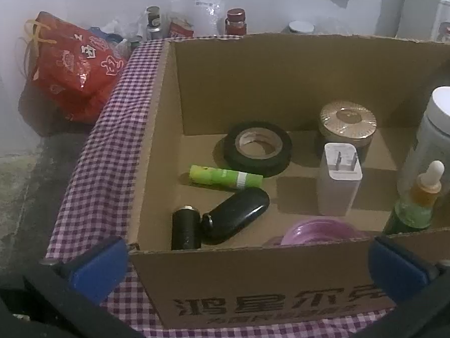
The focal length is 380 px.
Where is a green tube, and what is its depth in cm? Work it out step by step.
Location: (224, 177)
Edge pixels: (187, 174), (261, 184)
Size in the image = sqrt((261 - 187)^2 + (184 - 174)^2) = 75 px
Actual size: about 7.0 cm
Distance = focal length * actual size / size in the image = 380 * 7.0 / 75 = 35.5 cm
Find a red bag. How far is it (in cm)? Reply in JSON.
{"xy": [72, 70], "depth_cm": 93.1}
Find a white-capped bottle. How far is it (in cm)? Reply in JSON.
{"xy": [446, 136], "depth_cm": 27.5}
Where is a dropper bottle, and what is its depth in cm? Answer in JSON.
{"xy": [421, 198], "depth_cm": 25.5}
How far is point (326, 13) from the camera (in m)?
1.443
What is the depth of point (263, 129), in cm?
38.1
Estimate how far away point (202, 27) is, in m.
1.404
